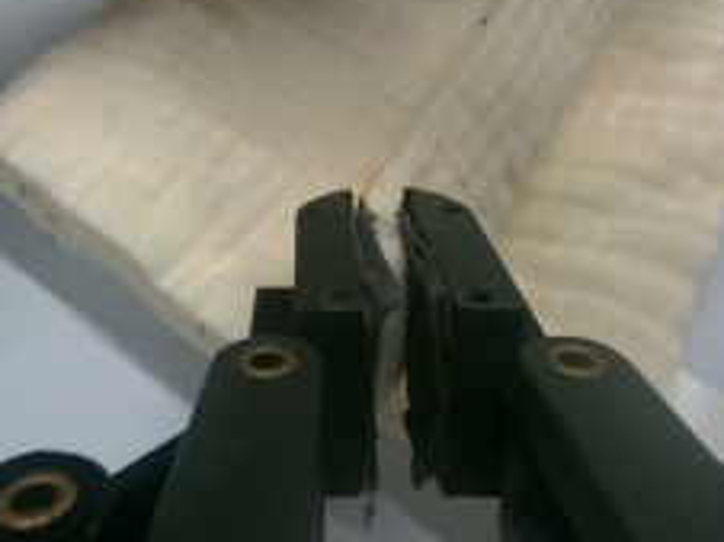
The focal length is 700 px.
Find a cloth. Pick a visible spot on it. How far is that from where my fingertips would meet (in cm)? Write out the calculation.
Where the fingertips would meet: at (374, 248), depth: about 11.2 cm
Cloth: at (427, 30), depth: about 13.8 cm
Forward = object depth - fingertip depth = 13.8 - 11.2 = 2.6 cm
Right of the fingertips: about 1.3 cm
Down from the fingertips: about -4.2 cm
Distance = sqrt(forward^2 + right^2 + down^2) = sqrt(2.6^2 + 1.3^2 + (-4.2)^2) = 5.1 cm
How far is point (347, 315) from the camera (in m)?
0.07
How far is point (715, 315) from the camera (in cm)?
13.1
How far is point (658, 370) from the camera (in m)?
0.12
